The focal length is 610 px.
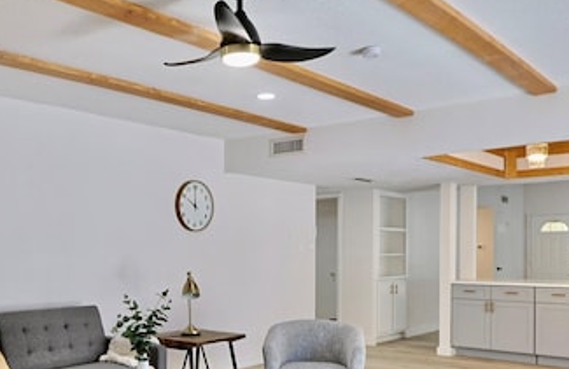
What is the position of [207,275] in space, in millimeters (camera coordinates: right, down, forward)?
(-788, 928, 6075)

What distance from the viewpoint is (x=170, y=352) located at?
570cm

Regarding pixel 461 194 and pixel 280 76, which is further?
pixel 461 194

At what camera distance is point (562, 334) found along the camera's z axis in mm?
6908

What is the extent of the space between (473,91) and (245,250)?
10.1 ft

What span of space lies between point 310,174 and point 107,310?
2.58 m

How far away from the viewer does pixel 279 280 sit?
7060 mm

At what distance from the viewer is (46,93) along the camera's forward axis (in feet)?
14.3

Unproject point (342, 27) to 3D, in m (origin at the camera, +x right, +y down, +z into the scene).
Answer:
(0.29, -0.79, 3.17)

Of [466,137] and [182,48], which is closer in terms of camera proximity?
[182,48]

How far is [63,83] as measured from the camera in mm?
4080

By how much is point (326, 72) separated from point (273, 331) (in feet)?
6.47

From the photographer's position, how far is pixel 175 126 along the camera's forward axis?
5602 millimetres

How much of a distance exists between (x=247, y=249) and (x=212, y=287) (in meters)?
0.69

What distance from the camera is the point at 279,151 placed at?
5905 mm

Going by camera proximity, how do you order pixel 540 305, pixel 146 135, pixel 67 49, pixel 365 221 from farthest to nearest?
pixel 365 221
pixel 540 305
pixel 146 135
pixel 67 49

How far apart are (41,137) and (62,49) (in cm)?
146

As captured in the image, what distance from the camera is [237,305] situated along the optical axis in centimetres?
644

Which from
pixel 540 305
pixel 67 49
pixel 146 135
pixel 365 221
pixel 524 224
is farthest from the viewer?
pixel 524 224

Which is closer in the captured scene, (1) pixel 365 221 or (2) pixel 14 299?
(2) pixel 14 299

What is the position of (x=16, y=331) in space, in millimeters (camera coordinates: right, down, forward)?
(-1881, 1031, 4080)

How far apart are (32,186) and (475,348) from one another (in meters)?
5.56

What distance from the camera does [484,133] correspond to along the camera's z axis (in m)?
4.77
